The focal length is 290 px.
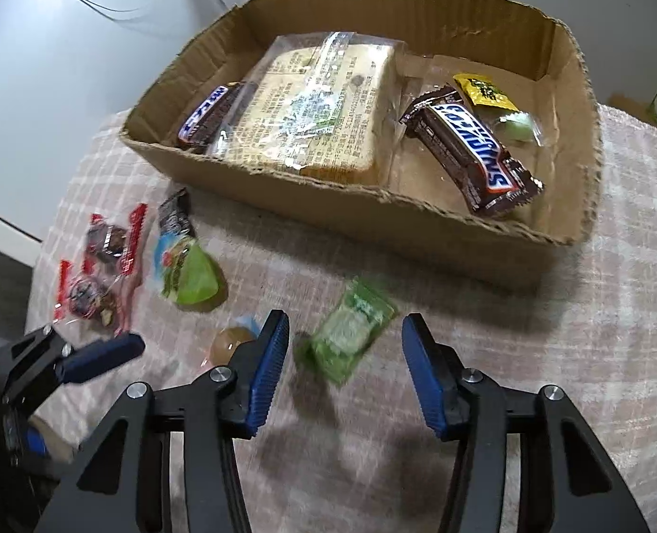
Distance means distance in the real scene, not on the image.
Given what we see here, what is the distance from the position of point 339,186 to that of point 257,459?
0.439 ft

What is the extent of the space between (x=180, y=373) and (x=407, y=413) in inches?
4.96

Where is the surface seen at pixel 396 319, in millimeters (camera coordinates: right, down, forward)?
(31, 24, 128)

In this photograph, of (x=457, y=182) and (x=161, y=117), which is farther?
(x=161, y=117)

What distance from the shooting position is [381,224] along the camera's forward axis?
98mm

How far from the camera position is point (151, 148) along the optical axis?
0.12 meters

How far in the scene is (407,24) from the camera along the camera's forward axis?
0.15m

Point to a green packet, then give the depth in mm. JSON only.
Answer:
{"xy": [348, 336], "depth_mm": 130}

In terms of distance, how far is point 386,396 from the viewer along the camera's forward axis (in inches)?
4.65

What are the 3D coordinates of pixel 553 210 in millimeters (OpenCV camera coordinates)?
(91, -21, 91)

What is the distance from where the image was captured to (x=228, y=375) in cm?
7.8

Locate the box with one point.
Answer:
(388, 225)

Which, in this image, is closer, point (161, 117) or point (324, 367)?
point (324, 367)

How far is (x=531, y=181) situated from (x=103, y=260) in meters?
0.28

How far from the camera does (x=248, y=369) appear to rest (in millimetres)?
84

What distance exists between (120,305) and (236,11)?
0.26 metres

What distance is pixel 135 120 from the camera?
0.504 ft

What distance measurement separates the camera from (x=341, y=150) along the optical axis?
12.0cm

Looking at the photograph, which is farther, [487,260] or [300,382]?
[300,382]
